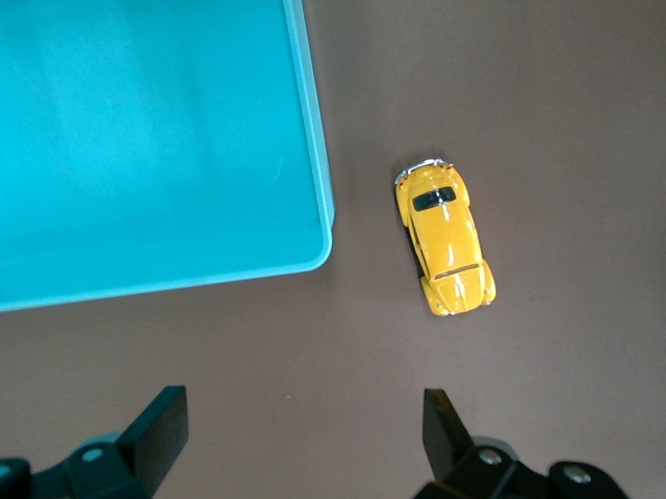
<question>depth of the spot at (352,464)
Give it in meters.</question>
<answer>About 0.345 meters</answer>
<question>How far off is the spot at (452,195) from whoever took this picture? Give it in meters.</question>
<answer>About 0.268 meters</answer>
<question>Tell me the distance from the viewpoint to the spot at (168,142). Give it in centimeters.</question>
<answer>About 29.8 centimeters</answer>
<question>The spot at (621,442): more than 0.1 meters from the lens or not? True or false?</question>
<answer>True</answer>
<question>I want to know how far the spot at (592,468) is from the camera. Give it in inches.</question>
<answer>About 3.8 inches</answer>
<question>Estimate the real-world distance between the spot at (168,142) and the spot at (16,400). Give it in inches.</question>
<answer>About 11.1 inches</answer>
